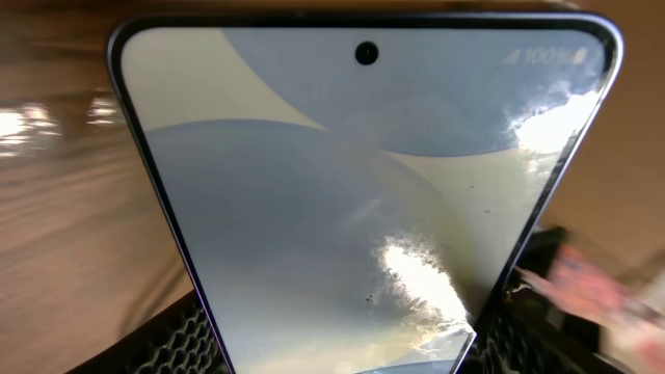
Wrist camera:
- Calculate the gripper-frame translation, excluding approach, that aligns the gripper with the phone. Give it in centimetres.
- 0 centimetres right, then 5 centimetres up
